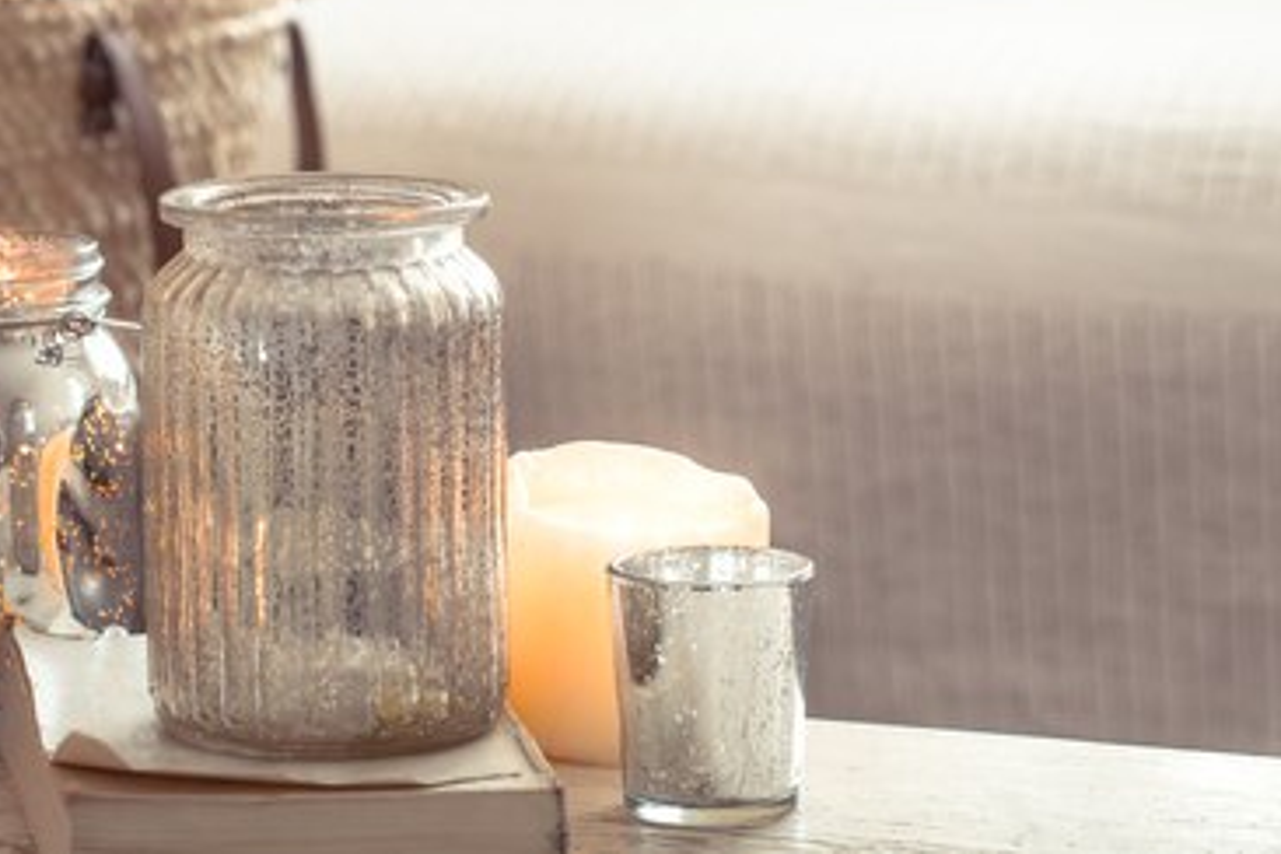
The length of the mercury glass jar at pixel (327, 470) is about 0.18 m.
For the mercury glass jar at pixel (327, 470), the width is 0.11 m.
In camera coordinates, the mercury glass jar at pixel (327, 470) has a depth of 1.79 m.
